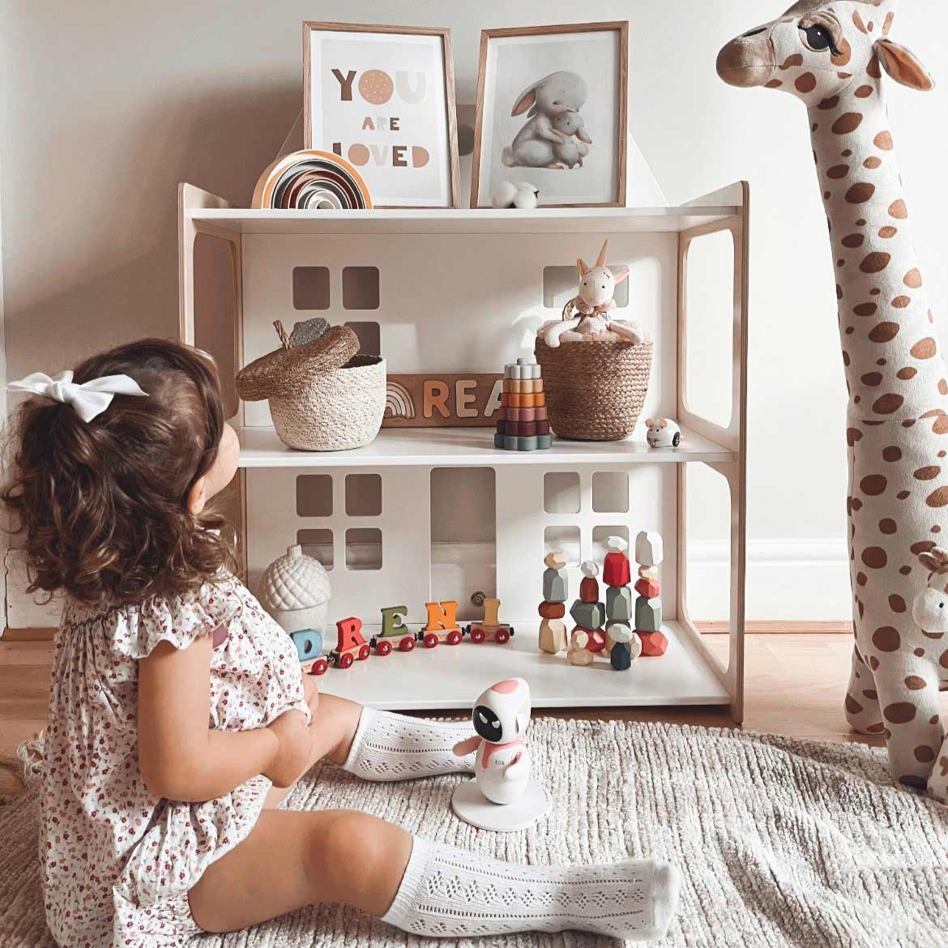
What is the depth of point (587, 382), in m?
1.568
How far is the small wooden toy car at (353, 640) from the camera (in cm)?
164.2
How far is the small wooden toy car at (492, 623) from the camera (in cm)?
172.9
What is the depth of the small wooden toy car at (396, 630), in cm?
169.6
